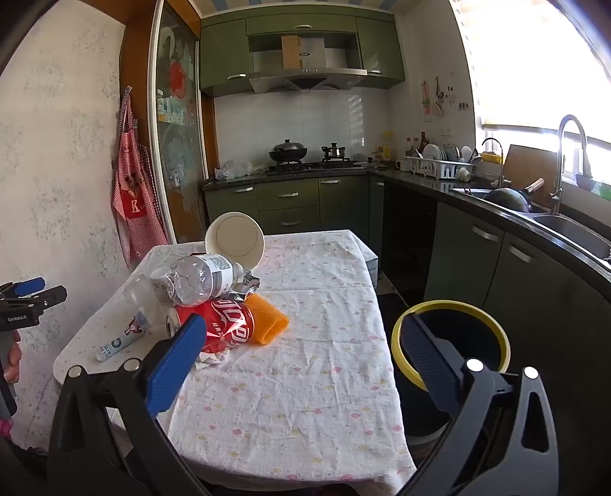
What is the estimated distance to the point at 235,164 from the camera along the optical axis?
1910mm

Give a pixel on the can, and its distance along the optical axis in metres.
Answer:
[225, 324], 0.284 metres

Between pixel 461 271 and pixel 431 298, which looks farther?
pixel 431 298

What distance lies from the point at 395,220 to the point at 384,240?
0.234 metres

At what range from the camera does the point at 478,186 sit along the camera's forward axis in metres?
0.988

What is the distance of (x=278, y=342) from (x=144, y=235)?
1.184 meters

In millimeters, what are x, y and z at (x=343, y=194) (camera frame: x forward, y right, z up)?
(1749, 314, 427)

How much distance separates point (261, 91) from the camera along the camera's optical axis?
179.2 centimetres

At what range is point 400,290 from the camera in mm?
1401

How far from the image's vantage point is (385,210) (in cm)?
150.2

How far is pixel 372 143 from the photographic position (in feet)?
6.864

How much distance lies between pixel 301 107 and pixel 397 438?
2335 mm

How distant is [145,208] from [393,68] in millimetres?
2179

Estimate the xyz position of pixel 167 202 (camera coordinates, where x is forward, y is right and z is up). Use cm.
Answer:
(116.3, -77.2, 27.4)

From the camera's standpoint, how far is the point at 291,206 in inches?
69.51

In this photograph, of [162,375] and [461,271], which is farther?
[461,271]

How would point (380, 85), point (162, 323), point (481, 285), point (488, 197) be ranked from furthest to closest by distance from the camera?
point (380, 85), point (488, 197), point (481, 285), point (162, 323)

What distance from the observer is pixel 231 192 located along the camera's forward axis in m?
1.693

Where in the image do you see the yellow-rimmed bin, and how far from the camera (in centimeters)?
[472,329], 37.5 centimeters
